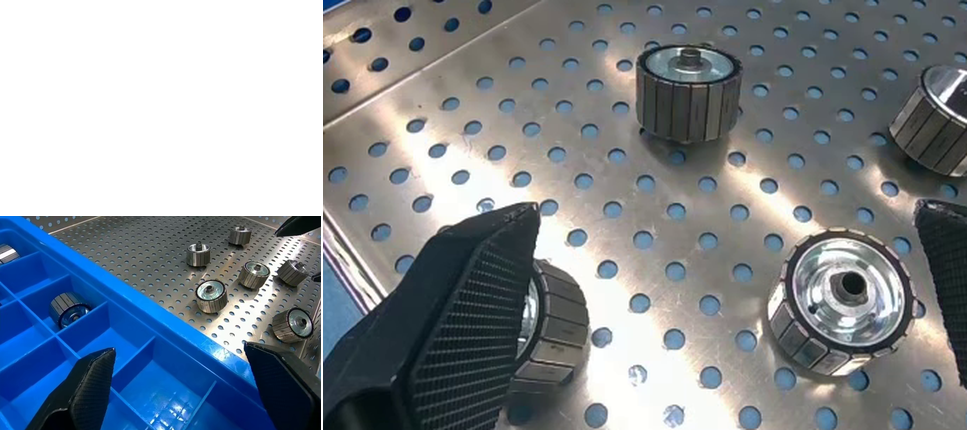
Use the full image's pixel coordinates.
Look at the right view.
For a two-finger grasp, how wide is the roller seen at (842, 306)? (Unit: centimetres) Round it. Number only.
4
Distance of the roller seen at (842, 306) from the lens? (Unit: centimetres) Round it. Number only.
16
